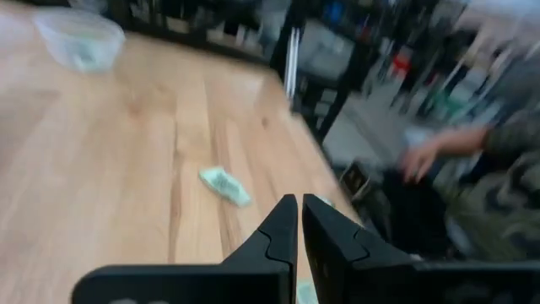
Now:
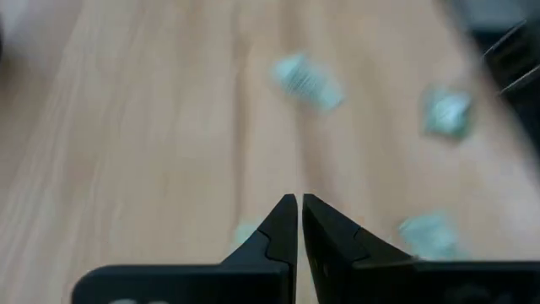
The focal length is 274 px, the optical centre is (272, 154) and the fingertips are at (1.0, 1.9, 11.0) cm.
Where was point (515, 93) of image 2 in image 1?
[356, 202]
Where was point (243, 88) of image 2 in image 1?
[179, 184]
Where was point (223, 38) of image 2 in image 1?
[164, 149]
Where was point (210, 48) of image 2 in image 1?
[154, 155]
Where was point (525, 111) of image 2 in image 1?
[365, 212]
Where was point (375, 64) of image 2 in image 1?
[273, 178]
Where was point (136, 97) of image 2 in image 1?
[86, 185]
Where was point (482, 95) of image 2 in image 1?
[340, 204]
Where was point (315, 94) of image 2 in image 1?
[233, 193]
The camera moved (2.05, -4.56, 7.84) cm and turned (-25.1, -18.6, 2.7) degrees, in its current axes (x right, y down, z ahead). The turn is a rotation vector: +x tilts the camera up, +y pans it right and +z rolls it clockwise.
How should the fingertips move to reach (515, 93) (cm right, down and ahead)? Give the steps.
In image 1: (356, 202)
Lens distortion: too large to triangulate
Depth by eye ≈ 24.5 cm
Right of the camera ≈ 22.1 cm
Down from the camera ≈ -5.6 cm
Offset = (right, down, depth) − fingertips = (22.1, -5.6, 24.5) − (1.0, 1.9, 11.0) = (21.1, -7.5, 13.5) cm
Is that point where the fingertips would close? no
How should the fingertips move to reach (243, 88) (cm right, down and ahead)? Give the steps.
In image 1: (179, 184)
Lens distortion: small
With the camera's turn undone = (179, 184) rotated by (25.1, 18.6, -2.7) degrees = (269, 63)
Shift in x = 269 − 243 = 26 px
Pixels from centre = 269 − 272 = -3 px
Depth = (focal length × move right − pixels from centre × move ahead) ÷ shift = (274 × 2.05 − (-3) × 7.84) ÷ 26 = (561.7 − (-23.52)) ÷ 26 = 585.22 ÷ 26 = 22.5 cm
Right of the camera = (x − centre x) × depth ÷ focal length = (243 − 272) × 22.5 ÷ 274 = -2.4 cm
Down from the camera = (y − centre y) × depth ÷ focal length = (88 − 154) × 22.5 ÷ 274 = -5.4 cm
Offset = (right, down, depth) − fingertips = (-2.4, -5.4, 22.5) − (1.0, 1.9, 11.0) = (-3.4, -7.3, 11.5) cm
Is that point where the fingertips would close? no
